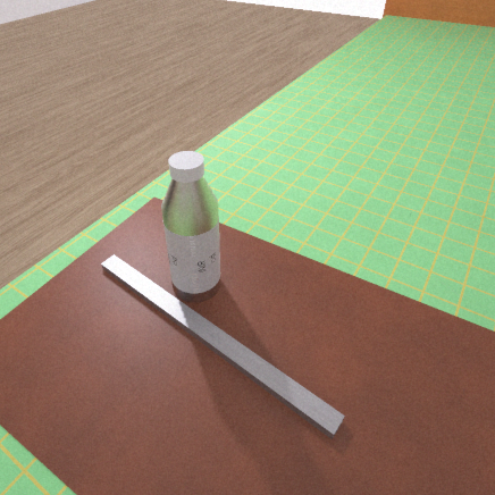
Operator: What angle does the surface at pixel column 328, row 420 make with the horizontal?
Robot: About 1°.
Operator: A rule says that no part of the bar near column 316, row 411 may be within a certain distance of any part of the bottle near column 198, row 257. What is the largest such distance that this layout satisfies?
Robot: About 0.7 cm.
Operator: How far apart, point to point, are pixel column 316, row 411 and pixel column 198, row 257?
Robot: About 16.2 cm.
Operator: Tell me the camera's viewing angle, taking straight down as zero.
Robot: About 46°.
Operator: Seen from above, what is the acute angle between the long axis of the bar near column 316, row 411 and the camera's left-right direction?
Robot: About 37°.
